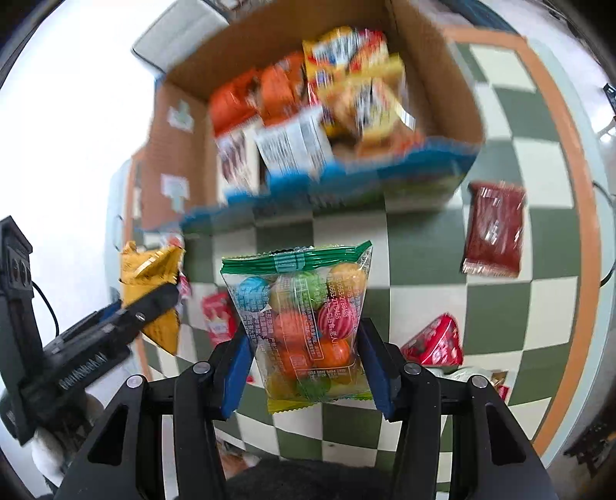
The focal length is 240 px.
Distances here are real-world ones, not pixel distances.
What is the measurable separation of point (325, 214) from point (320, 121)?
10.4 centimetres

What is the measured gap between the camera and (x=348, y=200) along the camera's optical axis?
0.23 m

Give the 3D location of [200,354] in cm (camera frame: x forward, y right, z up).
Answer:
(37.8, -19.2, -16.9)

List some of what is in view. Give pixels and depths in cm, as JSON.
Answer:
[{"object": "red wrapper", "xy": [435, 342], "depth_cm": 19.8}, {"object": "dark red packet", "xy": [494, 226], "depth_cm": 18.0}, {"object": "checked tablecloth", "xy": [416, 269], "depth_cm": 22.4}, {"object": "box", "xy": [181, 154], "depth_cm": 30.0}]

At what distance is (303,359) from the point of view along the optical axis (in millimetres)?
101

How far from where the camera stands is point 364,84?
0.540 ft

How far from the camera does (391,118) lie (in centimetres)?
14.9

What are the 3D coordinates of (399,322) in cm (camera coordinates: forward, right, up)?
(23.3, 10.0, -6.5)

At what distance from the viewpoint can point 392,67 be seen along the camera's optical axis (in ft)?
0.51

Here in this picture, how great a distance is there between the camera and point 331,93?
0.18 m

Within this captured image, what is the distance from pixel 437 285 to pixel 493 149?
0.544ft

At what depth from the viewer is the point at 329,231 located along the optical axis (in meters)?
0.26

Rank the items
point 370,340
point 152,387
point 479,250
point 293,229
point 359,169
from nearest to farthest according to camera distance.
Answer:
point 152,387
point 370,340
point 359,169
point 479,250
point 293,229

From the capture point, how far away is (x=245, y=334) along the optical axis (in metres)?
0.10

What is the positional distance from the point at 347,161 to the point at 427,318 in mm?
188

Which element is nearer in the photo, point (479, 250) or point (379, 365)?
point (379, 365)

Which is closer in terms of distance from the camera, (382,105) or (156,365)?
(382,105)

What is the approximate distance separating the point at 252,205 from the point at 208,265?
19.5 centimetres
